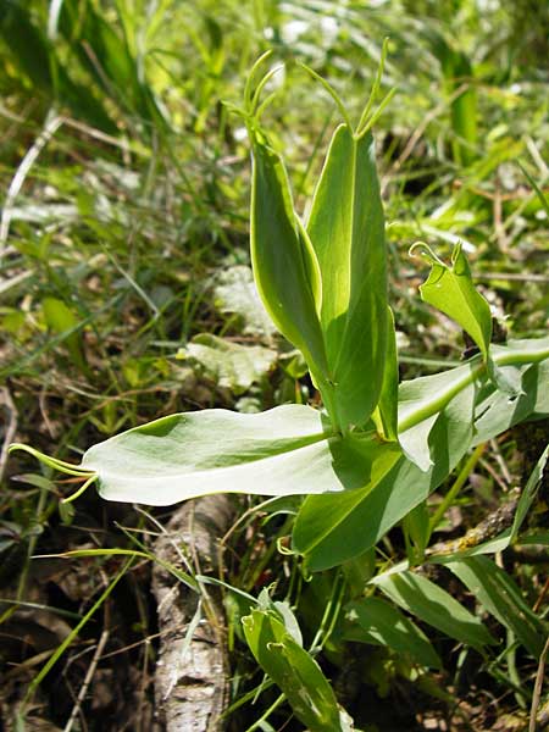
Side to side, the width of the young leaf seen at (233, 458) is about 1 inch.
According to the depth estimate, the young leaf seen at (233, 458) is 14 inches from the camera.
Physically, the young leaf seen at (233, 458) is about 4 inches in length.
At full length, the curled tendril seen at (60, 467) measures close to 1 inch.
